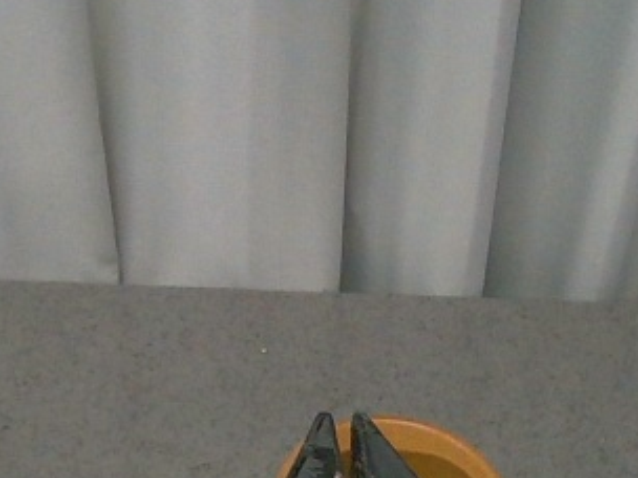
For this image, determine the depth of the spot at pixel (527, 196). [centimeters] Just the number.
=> 64.1
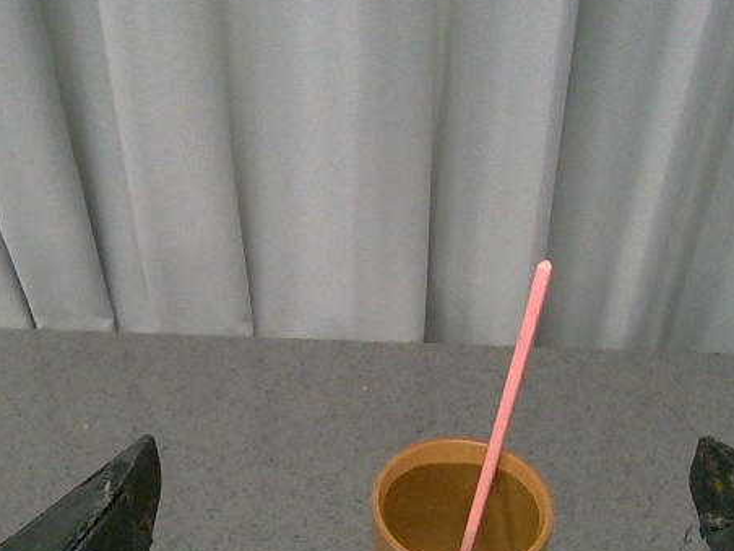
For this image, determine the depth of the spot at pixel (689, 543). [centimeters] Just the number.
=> 42.2
